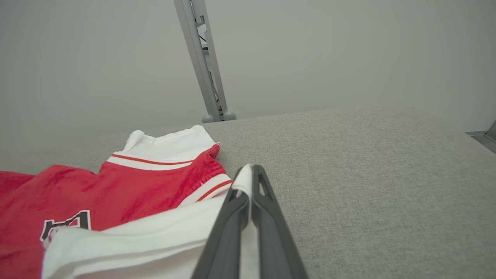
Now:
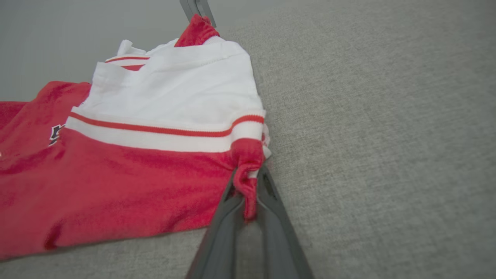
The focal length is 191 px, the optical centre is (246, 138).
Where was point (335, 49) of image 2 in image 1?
[324, 217]
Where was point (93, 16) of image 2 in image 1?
[113, 72]
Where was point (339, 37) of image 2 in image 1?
[329, 201]
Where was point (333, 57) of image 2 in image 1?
[321, 230]
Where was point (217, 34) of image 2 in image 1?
[223, 169]
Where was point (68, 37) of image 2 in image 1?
[83, 83]
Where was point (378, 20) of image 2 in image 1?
[364, 187]
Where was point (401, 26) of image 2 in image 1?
[383, 204]
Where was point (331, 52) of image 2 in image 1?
[320, 221]
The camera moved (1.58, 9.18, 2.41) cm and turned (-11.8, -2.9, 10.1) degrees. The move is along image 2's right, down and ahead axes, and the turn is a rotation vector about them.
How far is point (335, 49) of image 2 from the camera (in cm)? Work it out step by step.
Same point in image 1: (324, 217)
Lens distortion: small
With the camera's turn undone = (324, 217) rotated by (11.8, 2.9, -10.1) degrees = (340, 161)
Disparity in y = 161 - 49 = 112 px
Pixels from centre = 161 - 138 = 23 px
Depth = (focal length * move down - pixels from centre * move ahead) / disparity = (191 * 9.18 - 23 * 2.41) / 112 = (1753.38 - 55.43) / 112 = 1697.95 / 112 = 15.2 cm
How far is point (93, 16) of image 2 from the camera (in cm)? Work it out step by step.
Same point in image 1: (113, 72)
Lens distortion: too large to triangulate
Depth by eye: about 46.3 cm
